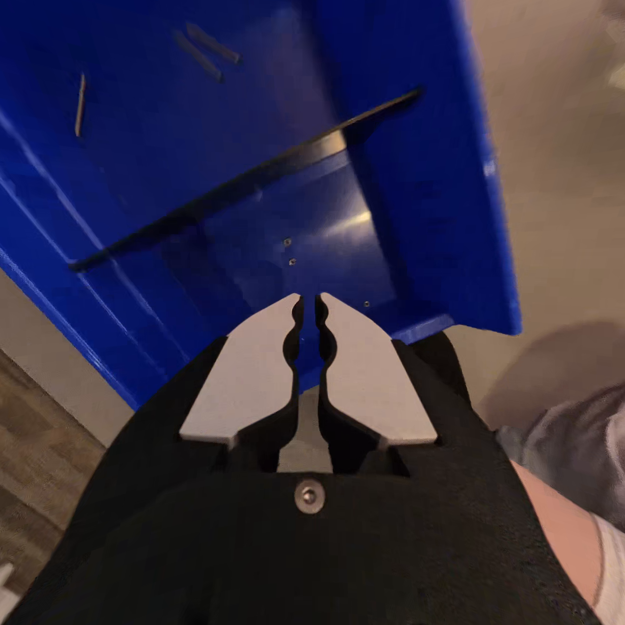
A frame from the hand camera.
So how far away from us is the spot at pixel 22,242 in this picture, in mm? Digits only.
120
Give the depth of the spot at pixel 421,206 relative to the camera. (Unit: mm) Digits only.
171
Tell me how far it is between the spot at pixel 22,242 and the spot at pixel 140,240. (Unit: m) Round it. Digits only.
0.05
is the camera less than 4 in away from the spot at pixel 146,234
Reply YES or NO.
NO
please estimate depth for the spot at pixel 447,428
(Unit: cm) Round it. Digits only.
7
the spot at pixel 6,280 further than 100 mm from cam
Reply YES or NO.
YES
